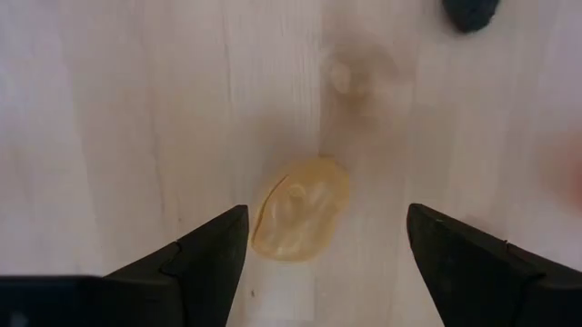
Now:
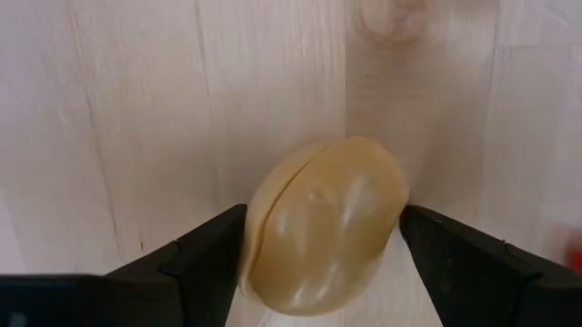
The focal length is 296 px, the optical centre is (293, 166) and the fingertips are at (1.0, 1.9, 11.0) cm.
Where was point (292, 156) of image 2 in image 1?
[282, 167]
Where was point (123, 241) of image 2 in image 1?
[167, 215]
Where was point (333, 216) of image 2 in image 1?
[304, 202]
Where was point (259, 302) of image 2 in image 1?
[256, 253]
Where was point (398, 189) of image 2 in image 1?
[347, 188]
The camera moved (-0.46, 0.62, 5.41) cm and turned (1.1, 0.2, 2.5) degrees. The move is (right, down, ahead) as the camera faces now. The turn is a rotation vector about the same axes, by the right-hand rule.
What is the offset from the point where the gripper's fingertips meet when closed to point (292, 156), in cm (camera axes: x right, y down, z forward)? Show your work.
Same point in image 1: (282, 167)
Lens distortion: small
Corrected for the turn = (282, 167) rotated by (-1.1, -0.2, -2.5) degrees = (281, 173)
Parallax in y = 173 − 156 = 17 px
Pixels from centre = 173 − 166 = 7 px
Depth = (focal length × move down − pixels from centre × move ahead) / parallax = (296 × 0.62 − 7 × 5.41) / 17 = (183.52 − 37.87) / 17 = 145.65 / 17 = 8.6 cm
Right of the camera = (x − centre x) × depth / focal length = (292 − 293) × 8.6 / 296 = 0.0 cm
Down from the camera = (y − centre y) × depth / focal length = (156 − 166) × 8.6 / 296 = -0.3 cm
Offset = (right, down, depth) − fingertips = (0.0, -0.3, 8.6) − (1.0, 1.9, 11.0) = (-1.0, -2.2, -2.4) cm
Would the fingertips close on that exact spot? no
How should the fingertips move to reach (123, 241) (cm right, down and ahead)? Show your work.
Same point in image 1: (167, 215)
Lens distortion: small
Corrected for the turn = (167, 215) rotated by (-1.1, -0.2, -2.5) degrees = (168, 226)
Parallax in x = 168 − 123 = 45 px
Pixels from centre = 168 − 293 = -125 px
Depth = (focal length × move right − pixels from centre × move ahead) / parallax = (296 × (-0.46) − (-125) × 5.41) / 45 = (-136.16 − (-676.25)) / 45 = 540.09 / 45 = 12.0 cm
Right of the camera = (x − centre x) × depth / focal length = (123 − 293) × 12.0 / 296 = -6.9 cm
Down from the camera = (y − centre y) × depth / focal length = (241 − 166) × 12.0 / 296 = 3.0 cm
Offset = (right, down, depth) − fingertips = (-6.9, 3.0, 12.0) − (1.0, 1.9, 11.0) = (-7.9, 1.1, 1.0) cm
Would the fingertips close on that exact spot? no
